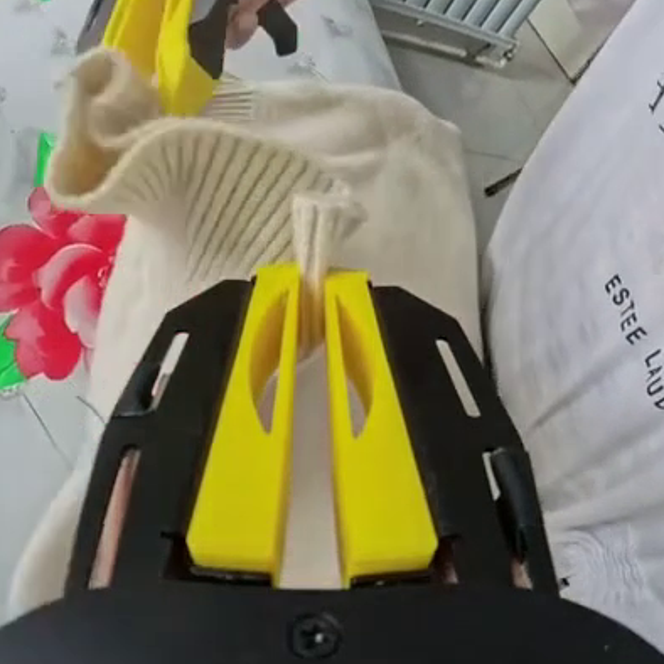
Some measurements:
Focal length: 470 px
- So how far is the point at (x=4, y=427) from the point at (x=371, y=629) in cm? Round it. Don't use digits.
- Thirty-three centimetres
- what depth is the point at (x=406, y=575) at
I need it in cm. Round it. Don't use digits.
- Seven centimetres
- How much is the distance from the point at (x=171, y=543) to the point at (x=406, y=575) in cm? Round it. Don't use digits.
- Three centimetres
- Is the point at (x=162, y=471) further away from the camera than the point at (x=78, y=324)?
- Nope
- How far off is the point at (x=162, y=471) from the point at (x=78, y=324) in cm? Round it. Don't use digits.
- Twenty-nine centimetres
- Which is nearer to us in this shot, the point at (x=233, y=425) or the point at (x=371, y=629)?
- The point at (x=371, y=629)
